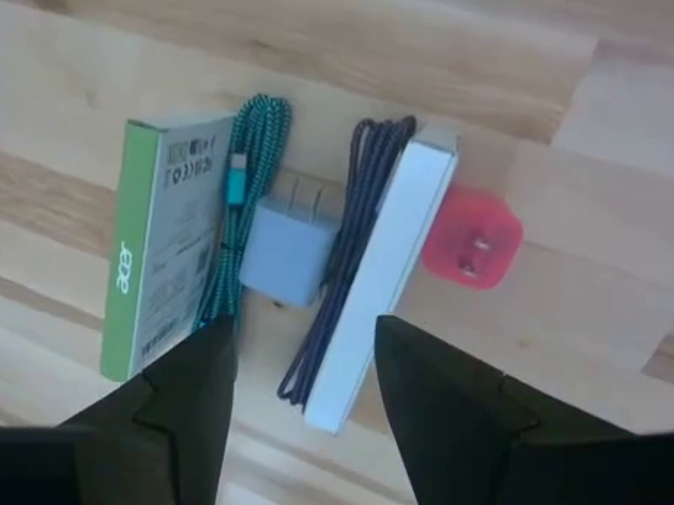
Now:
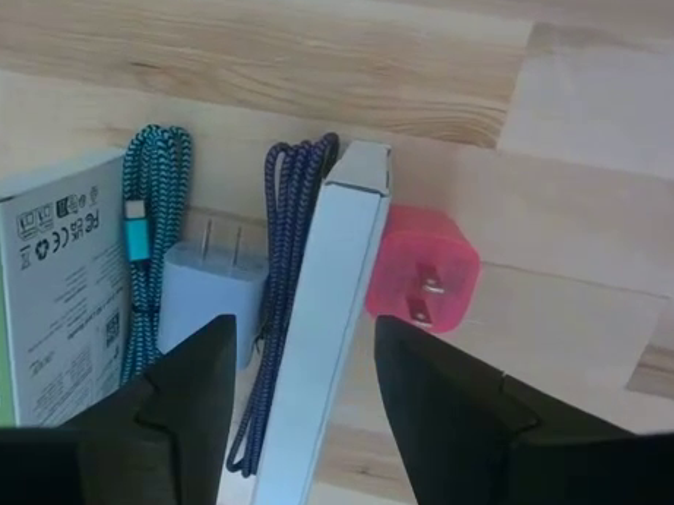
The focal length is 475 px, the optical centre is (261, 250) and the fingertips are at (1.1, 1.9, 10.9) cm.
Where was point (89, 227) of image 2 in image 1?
[205, 168]
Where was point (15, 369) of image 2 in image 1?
[144, 265]
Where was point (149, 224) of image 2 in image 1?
[248, 175]
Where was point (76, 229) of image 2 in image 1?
[198, 167]
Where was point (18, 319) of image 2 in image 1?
[154, 227]
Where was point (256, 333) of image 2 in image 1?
[322, 277]
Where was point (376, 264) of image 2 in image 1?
[435, 223]
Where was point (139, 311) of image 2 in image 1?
[226, 247]
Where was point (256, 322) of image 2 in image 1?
[324, 268]
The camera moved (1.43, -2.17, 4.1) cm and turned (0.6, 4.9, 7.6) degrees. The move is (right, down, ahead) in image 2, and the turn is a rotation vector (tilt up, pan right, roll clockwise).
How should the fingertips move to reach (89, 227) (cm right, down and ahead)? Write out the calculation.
Same point in image 1: (205, 168)
Lens distortion: small
Without the rotation = (205, 168) rotated by (-0.6, -4.9, -7.6) degrees = (153, 183)
Parallax in x = 153 - 89 = 64 px
Pixels from centre = 153 - 261 = -108 px
Depth = (focal length * move right - pixels from centre * move ahead) / parallax = (475 * 1.43 - (-108) * 4.1) / 64 = (679.25 - (-442.8)) / 64 = 1122.05 / 64 = 17.5 cm
Right of the camera = (x - centre x) * depth / focal length = (89 - 261) * 17.5 / 475 = -6.3 cm
Down from the camera = (y - centre y) * depth / focal length = (227 - 250) * 17.5 / 475 = -0.8 cm
Offset = (right, down, depth) - fingertips = (-6.3, -0.8, 17.5) - (1.1, 1.9, 10.9) = (-7.4, -2.7, 6.6) cm
Between the fingers? no
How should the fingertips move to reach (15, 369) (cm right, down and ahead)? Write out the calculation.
Same point in image 1: (144, 265)
Lens distortion: small
Without the rotation = (144, 265) rotated by (-0.6, -4.9, -7.6) degrees = (103, 289)
Parallax in x = 103 - 15 = 88 px
Pixels from centre = 103 - 261 = -158 px
Depth = (focal length * move right - pixels from centre * move ahead) / parallax = (475 * 1.43 - (-158) * 4.1) / 88 = (679.25 - (-647.8)) / 88 = 1327.05 / 88 = 15.1 cm
Right of the camera = (x - centre x) * depth / focal length = (15 - 261) * 15.1 / 475 = -7.8 cm
Down from the camera = (y - centre y) * depth / focal length = (369 - 250) * 15.1 / 475 = 3.8 cm
Offset = (right, down, depth) - fingertips = (-7.8, 3.8, 15.1) - (1.1, 1.9, 10.9) = (-8.9, 1.9, 4.2) cm
Between the fingers? no
